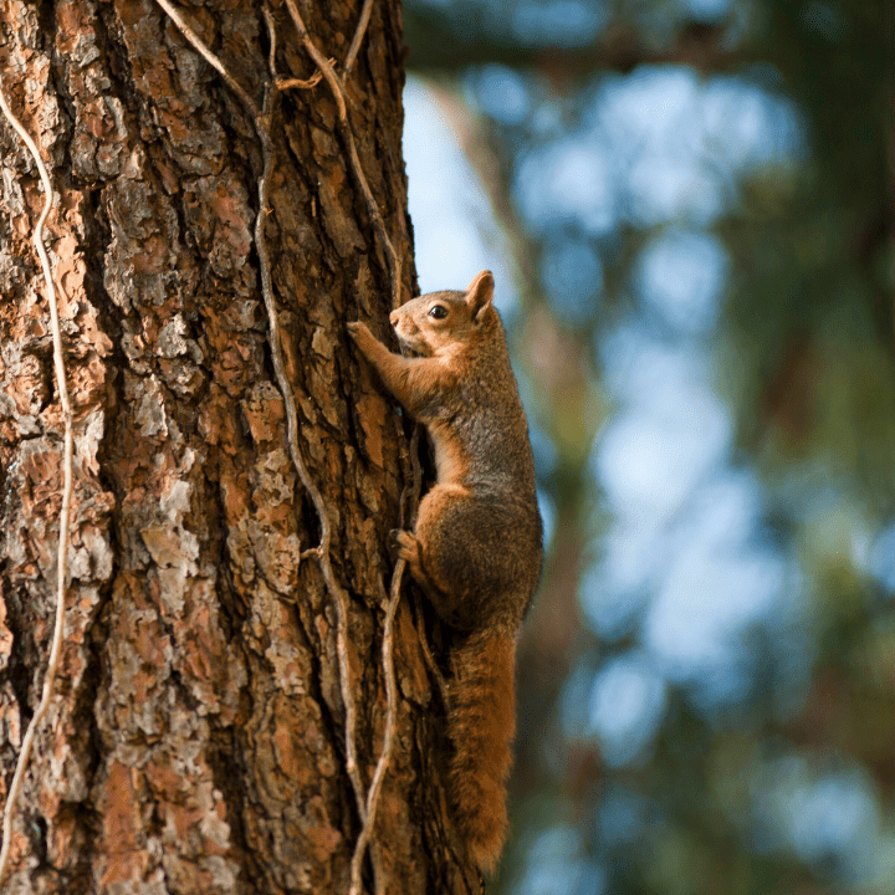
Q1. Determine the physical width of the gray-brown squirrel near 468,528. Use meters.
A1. 0.10 m.

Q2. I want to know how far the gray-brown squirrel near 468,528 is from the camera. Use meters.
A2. 1.21 m.

